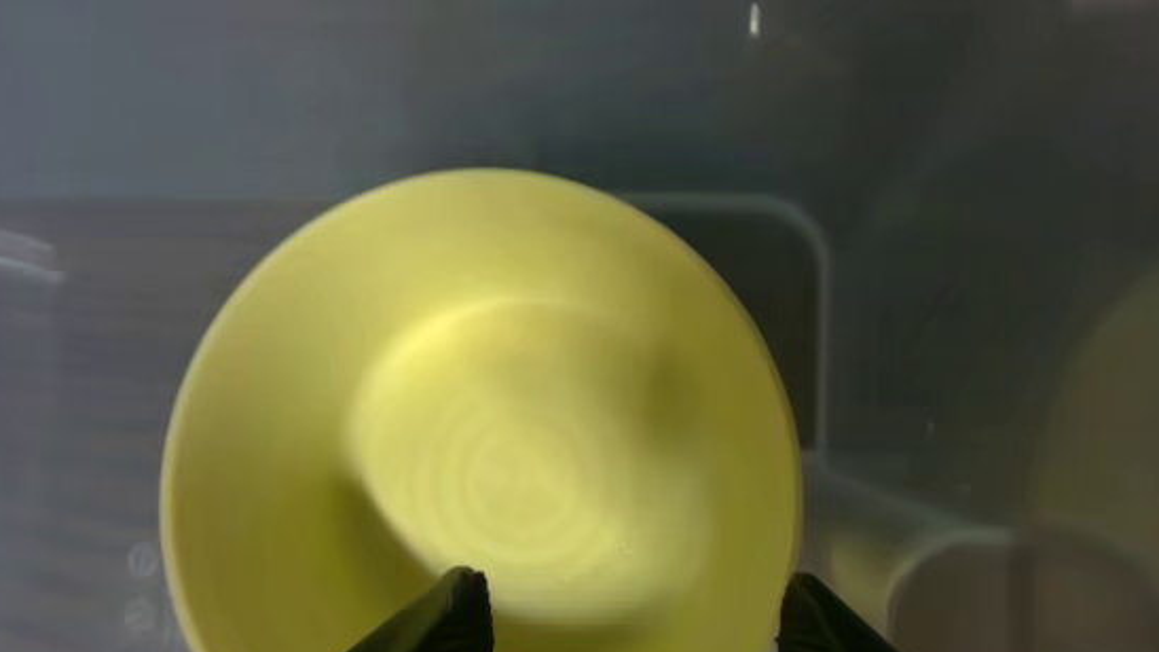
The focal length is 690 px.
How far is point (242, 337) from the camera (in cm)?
13.1
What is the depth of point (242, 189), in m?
0.200
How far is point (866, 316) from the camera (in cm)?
18.4
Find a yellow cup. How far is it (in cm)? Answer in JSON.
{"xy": [485, 399], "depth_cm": 16.9}
